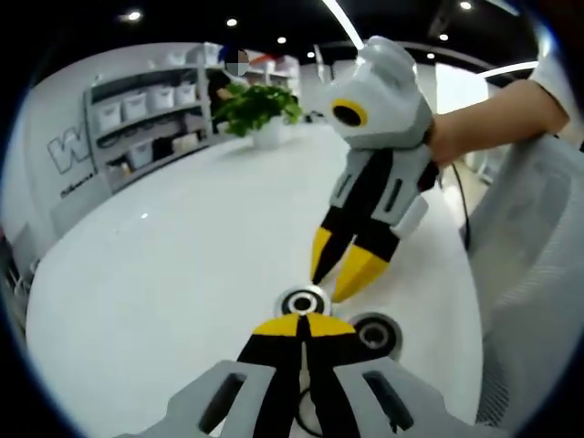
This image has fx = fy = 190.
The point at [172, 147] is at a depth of 184.0 cm.
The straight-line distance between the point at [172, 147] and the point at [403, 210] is 251.0 cm.
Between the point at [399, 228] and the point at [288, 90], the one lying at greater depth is the point at [288, 90].
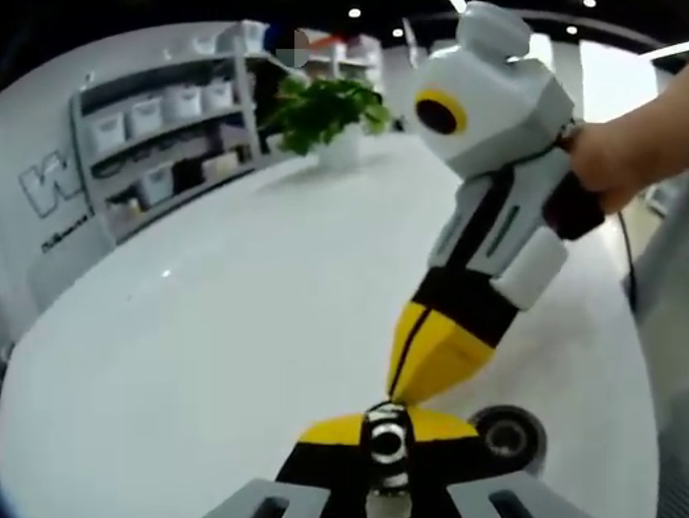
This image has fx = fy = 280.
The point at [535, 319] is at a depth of 16.7 cm.
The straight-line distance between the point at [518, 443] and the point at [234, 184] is 114.1 cm.
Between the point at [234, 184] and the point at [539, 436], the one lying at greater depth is the point at [234, 184].
